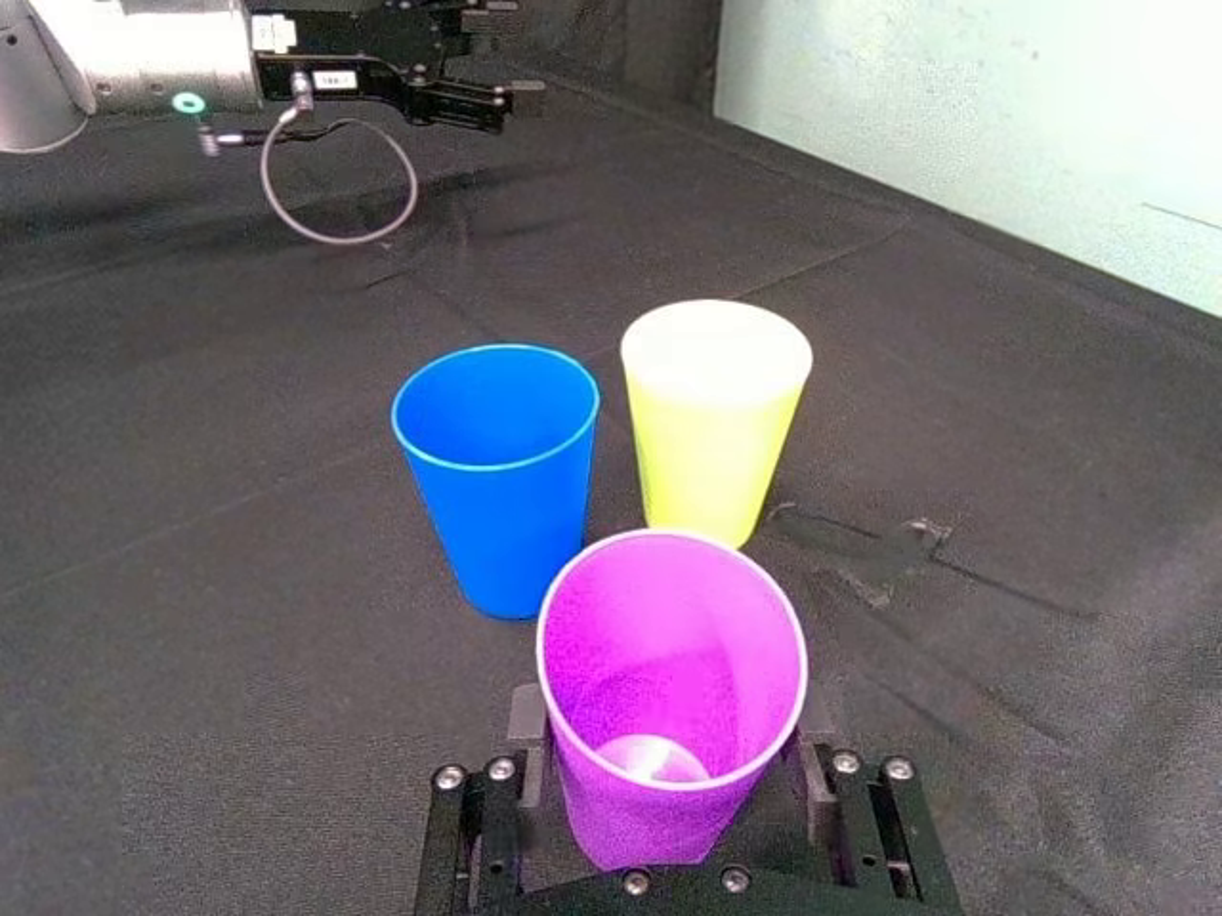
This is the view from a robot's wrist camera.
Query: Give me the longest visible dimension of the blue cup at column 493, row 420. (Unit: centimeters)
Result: 9.1cm, roughly.
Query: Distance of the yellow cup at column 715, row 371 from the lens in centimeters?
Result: I'd estimate 25.1cm.
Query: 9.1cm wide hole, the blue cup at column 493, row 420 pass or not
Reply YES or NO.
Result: YES
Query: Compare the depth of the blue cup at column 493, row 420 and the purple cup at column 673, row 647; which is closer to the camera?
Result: The nearer one is the purple cup.
